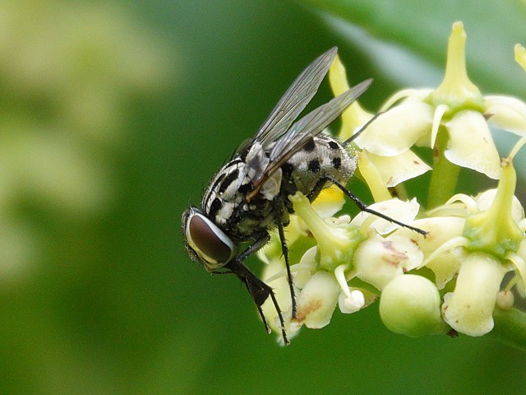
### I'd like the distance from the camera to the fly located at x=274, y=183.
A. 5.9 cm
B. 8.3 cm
A.

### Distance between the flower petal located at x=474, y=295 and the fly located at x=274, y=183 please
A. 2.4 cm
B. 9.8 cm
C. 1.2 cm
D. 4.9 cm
C.

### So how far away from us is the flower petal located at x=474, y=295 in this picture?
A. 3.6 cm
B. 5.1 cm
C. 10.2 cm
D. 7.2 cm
B.

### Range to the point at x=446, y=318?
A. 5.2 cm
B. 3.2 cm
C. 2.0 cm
A.

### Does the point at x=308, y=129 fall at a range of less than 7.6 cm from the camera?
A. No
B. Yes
B.

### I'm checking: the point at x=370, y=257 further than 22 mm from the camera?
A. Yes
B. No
A.

